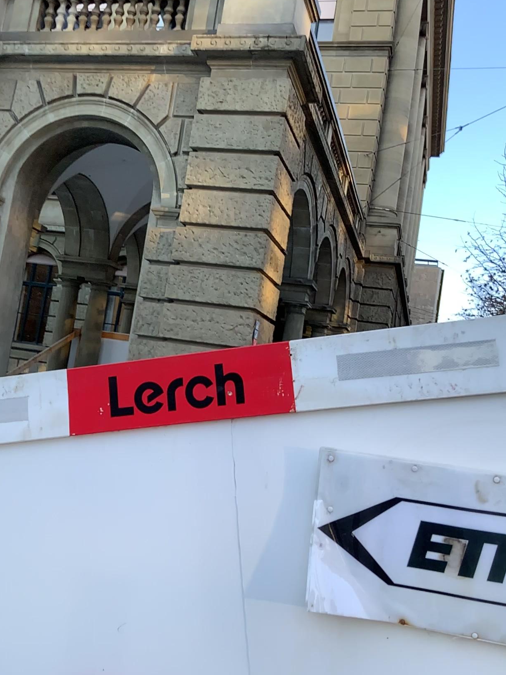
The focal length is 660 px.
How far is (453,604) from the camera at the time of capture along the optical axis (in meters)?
1.24

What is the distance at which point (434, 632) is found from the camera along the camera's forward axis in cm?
125

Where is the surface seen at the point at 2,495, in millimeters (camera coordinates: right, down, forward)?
(-562, 354, 1487)

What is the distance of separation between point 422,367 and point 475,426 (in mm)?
150

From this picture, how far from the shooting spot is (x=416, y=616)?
1248 millimetres

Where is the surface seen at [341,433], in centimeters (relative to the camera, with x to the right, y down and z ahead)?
(18, 19, 134)

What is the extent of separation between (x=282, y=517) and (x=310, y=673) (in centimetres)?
30

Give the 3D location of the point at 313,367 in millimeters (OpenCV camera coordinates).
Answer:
(123, 62, 1347)

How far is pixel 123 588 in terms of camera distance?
1391mm

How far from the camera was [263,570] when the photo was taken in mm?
1330

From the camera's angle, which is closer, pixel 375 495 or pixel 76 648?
pixel 375 495

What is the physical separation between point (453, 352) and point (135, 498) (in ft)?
2.37

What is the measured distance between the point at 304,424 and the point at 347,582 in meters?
0.31

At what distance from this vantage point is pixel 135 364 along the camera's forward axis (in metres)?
1.43

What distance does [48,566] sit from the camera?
4.71ft

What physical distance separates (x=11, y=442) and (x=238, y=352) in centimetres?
56

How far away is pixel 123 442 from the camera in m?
1.43

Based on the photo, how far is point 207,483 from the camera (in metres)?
1.38

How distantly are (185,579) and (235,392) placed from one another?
0.39m
